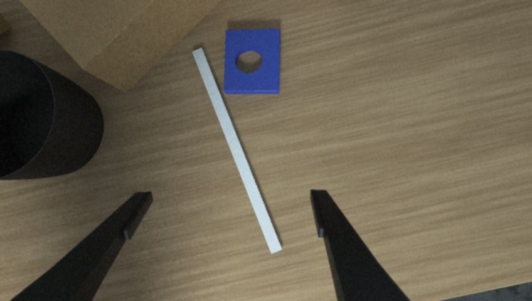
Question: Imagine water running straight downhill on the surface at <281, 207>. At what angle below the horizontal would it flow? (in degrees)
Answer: 0

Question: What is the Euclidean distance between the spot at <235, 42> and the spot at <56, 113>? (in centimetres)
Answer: 18.5

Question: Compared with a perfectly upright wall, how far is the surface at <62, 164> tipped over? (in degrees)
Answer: 4

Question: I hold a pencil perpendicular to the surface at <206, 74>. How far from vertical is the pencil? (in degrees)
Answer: 0

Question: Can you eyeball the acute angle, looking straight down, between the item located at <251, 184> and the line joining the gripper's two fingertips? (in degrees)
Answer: 69

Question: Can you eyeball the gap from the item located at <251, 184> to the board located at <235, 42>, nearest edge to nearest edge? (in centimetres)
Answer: 0.5

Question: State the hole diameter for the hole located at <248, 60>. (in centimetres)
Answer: 3.0

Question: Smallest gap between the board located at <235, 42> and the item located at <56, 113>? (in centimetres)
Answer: 13.9

